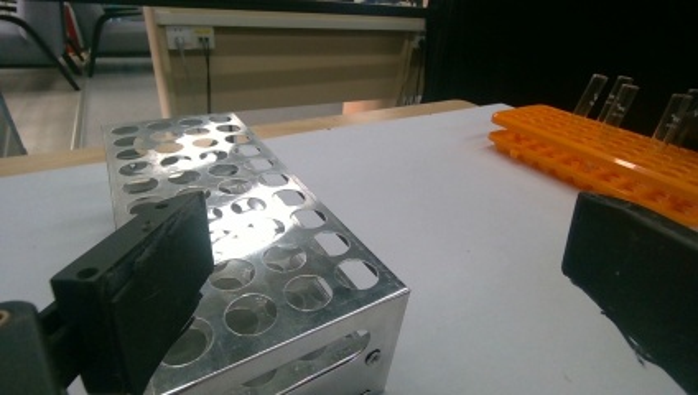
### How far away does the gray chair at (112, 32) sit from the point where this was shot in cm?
approximately 340.9 centimeters

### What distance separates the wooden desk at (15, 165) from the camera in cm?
approximately 39.4 centimeters

